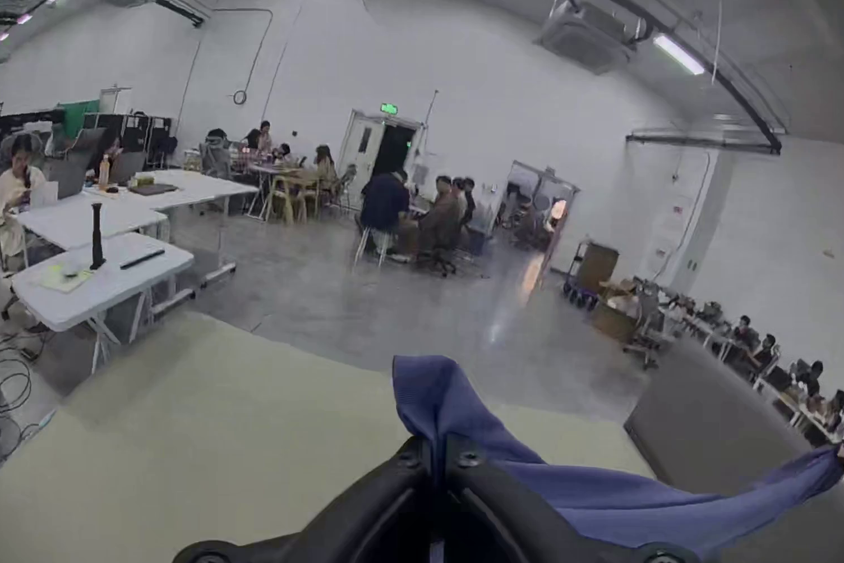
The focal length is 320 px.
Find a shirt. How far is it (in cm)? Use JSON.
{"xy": [386, 196], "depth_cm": 326.3}
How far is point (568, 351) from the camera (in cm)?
327.9
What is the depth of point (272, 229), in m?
3.910
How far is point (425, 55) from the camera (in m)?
5.338
